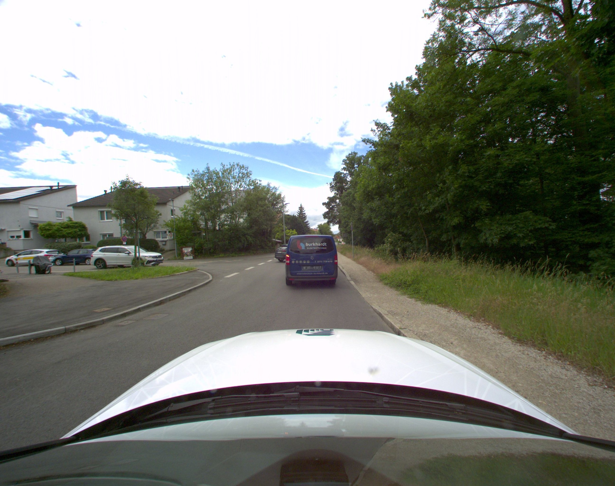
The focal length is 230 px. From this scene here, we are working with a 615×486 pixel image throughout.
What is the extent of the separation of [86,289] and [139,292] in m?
2.48

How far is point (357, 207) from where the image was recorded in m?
22.4

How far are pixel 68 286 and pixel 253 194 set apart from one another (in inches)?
805

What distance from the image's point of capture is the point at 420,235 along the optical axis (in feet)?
52.7

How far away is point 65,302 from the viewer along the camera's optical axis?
6.00m

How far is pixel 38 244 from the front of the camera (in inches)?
1137

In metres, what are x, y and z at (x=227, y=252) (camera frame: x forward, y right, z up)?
(26.59, -9.73, -1.24)

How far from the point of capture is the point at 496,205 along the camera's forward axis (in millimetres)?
9419

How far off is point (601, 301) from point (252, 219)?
28764 millimetres

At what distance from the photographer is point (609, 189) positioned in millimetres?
7364

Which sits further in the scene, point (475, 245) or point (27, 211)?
point (27, 211)

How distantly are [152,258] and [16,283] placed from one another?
6926mm

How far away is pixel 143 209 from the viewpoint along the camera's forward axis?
45.4 feet

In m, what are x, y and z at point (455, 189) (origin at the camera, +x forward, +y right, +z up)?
(9.03, 5.65, 2.01)

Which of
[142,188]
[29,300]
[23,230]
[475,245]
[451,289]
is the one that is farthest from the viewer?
[23,230]

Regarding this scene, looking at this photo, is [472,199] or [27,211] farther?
[27,211]

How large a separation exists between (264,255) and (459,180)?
22786 millimetres

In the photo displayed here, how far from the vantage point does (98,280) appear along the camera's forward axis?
10249mm

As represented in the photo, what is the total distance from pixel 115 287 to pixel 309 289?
6.77 m

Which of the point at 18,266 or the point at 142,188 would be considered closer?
the point at 142,188

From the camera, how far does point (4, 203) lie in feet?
89.2

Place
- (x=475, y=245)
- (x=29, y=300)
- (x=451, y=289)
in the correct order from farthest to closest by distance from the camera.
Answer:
(x=475, y=245)
(x=29, y=300)
(x=451, y=289)

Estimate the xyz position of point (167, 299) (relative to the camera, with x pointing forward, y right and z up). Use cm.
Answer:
(635, -399, -157)
